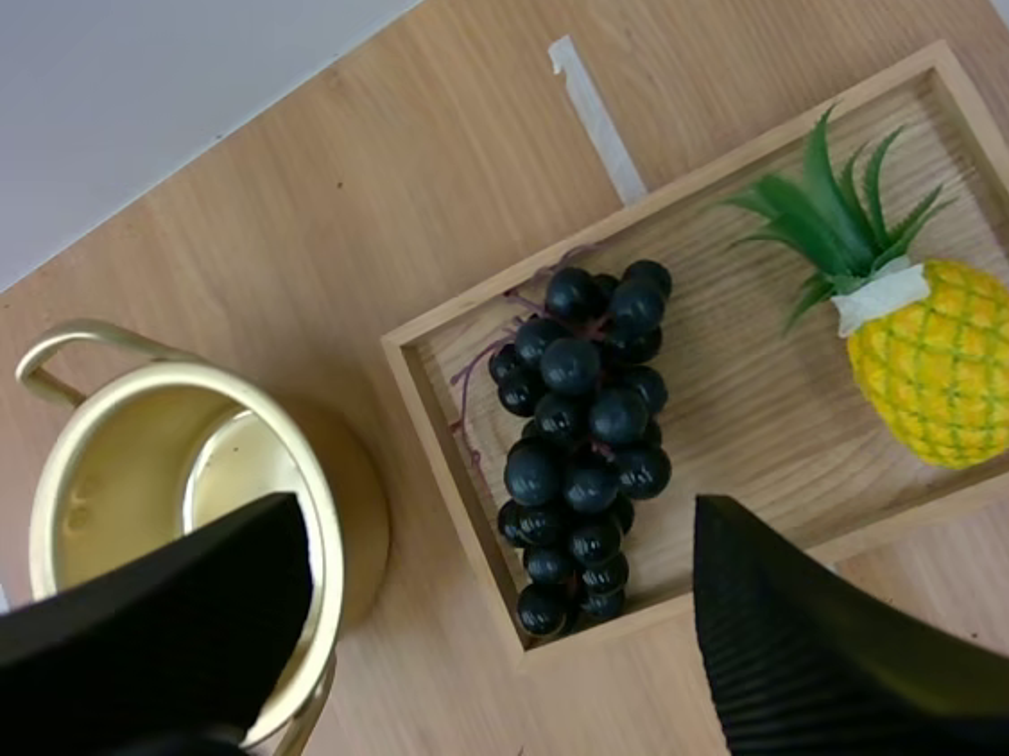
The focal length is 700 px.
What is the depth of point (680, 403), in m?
0.295
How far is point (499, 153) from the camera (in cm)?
33.0
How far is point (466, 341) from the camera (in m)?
0.323
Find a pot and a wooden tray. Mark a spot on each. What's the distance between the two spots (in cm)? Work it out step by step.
Pot: pixel (181, 441), depth ≈ 35.9 cm
Wooden tray: pixel (771, 425), depth ≈ 28.3 cm
Offset across the image ≈ 28.6 cm
Depth offset = 35.9 − 28.3 = 7.6 cm
Total distance = √(offset across the image² + depth offset²) = √(28.6² + 7.6²) = 29.6 cm
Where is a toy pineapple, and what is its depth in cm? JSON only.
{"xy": [961, 366], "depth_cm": 21.2}
